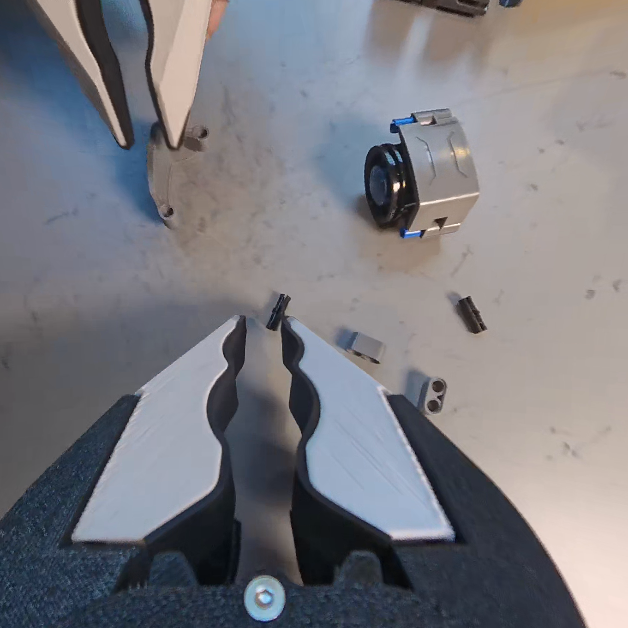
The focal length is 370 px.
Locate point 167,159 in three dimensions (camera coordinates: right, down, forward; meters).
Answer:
(-0.066, -0.066, 0.166)

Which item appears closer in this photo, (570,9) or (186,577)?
(186,577)

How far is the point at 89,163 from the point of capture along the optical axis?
17.8 centimetres

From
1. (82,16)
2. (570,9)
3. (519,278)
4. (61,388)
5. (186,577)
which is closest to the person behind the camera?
(186,577)

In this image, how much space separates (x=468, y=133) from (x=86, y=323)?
19.8cm

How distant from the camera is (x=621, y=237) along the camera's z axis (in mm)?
188

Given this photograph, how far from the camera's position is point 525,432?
0.157 m

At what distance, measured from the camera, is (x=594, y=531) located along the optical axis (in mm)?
147

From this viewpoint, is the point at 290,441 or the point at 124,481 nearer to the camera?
the point at 124,481

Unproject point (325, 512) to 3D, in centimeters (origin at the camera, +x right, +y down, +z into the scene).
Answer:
(0.2, 3.7, 6.5)

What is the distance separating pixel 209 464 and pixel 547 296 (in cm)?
16.4

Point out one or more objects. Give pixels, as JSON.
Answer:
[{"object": "small black pin", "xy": [279, 311]}]

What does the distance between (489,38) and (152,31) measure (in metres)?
0.172

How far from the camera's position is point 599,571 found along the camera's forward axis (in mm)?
143

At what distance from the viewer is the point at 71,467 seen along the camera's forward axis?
0.066 metres

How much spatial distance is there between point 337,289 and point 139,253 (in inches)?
3.62

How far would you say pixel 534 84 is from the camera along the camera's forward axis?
21.0cm

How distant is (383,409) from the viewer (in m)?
0.091
